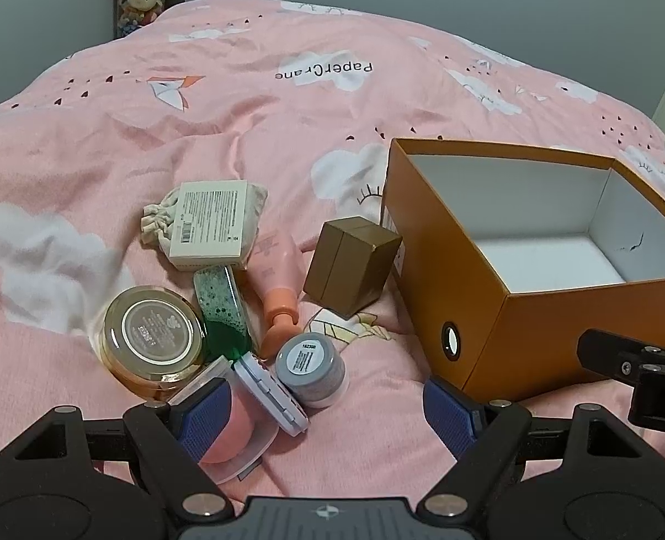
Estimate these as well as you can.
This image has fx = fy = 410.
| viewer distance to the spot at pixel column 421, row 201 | 302 mm |
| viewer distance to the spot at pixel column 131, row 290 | 260 mm |
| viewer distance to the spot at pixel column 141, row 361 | 238 mm |
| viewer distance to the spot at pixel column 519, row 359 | 235 mm |
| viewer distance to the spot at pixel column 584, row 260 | 429 mm |
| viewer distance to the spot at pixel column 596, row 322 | 231 mm |
